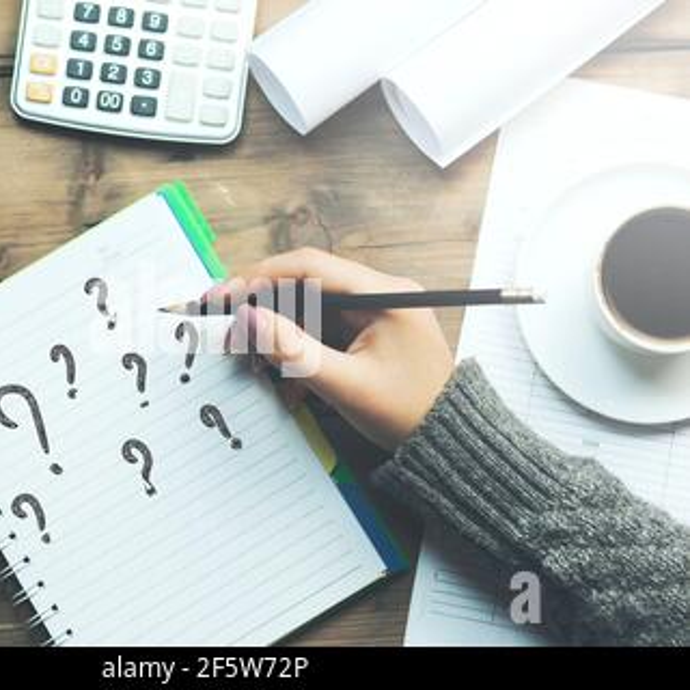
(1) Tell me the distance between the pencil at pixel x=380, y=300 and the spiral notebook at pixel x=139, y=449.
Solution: about 13.7 cm
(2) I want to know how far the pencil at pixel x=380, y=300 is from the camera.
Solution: about 88.3 cm
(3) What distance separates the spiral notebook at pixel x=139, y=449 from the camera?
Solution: about 92.4 cm
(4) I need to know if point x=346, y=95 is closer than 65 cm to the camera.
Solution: no
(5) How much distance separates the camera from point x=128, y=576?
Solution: about 91.8 cm
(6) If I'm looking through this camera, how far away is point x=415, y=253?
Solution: about 93.6 cm
